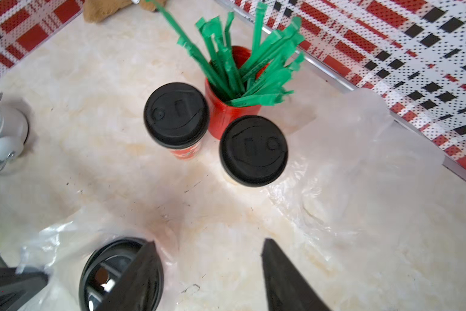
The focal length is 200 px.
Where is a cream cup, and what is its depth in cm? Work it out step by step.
Location: (253, 150)
Endpoints: (219, 151), (288, 151)
Apparent size = 288 - 219 = 69 px
True size ≈ 8.6 cm
Distance = focal length · true size / apparent size = 200 · 8.6 / 69 = 24.9 cm
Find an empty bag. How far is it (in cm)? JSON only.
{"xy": [359, 150], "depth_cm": 44.2}
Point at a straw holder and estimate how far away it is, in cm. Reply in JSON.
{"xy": [229, 112], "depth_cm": 30.5}
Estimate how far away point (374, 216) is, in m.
0.404
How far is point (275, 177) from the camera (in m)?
0.252
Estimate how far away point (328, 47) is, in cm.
49.8
